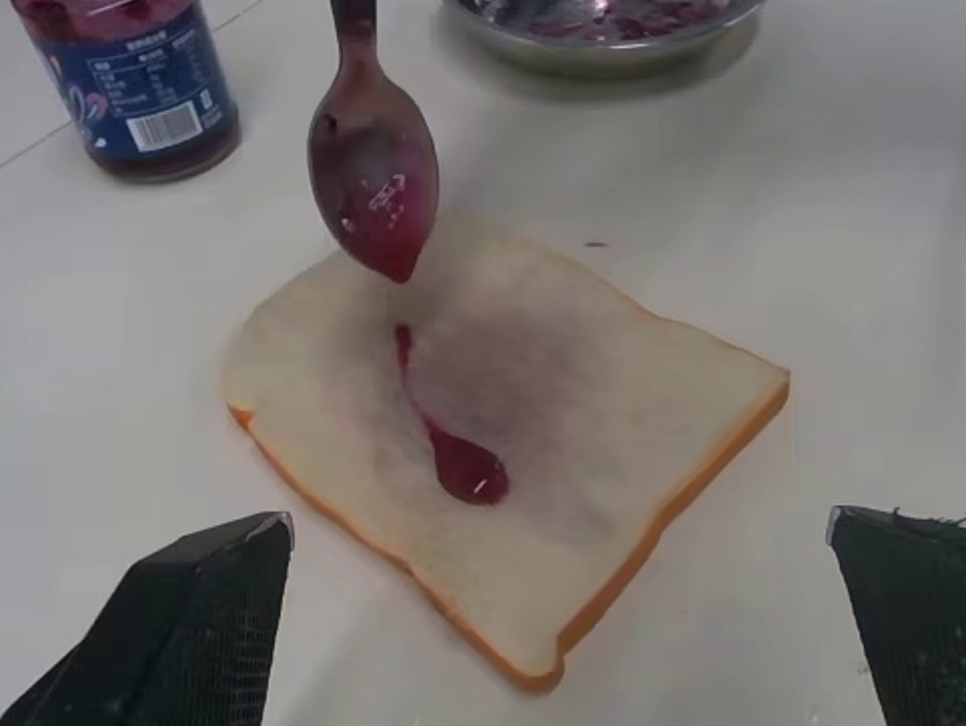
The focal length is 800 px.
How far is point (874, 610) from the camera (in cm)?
9.2
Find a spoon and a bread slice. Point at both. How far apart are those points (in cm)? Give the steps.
Spoon: pixel (375, 181), depth ~ 17.1 cm
Bread slice: pixel (540, 414), depth ~ 20.9 cm
Gap across the image ~ 6.1 cm
Depth gap = 20.9 - 17.1 = 3.8 cm
Total distance = sqrt(gap across the image**2 + depth gap**2) = sqrt(6.1**2 + 3.8**2) = 7.2 cm
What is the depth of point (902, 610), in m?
0.085
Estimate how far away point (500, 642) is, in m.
0.174
